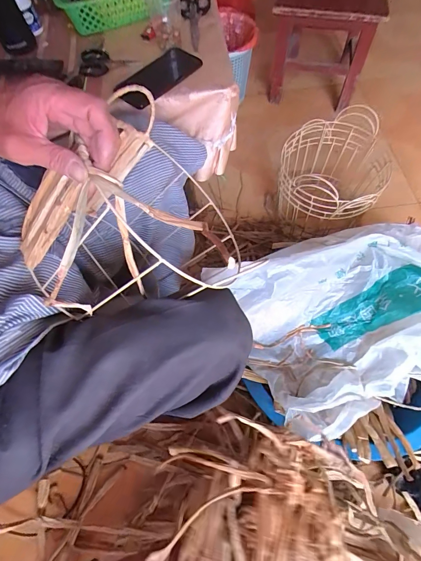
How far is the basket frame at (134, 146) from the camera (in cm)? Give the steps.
Edge pixels: (117, 90), (225, 287)
True size ≈ 26.2 cm
Size in the image = √((225 − 117)² + (287 − 90)²) = 225 px
Focal length ≈ 310 px
Distance from the camera = focal length × true size ÷ size in the image = 310 × 26.2 ÷ 225 = 36.1 cm
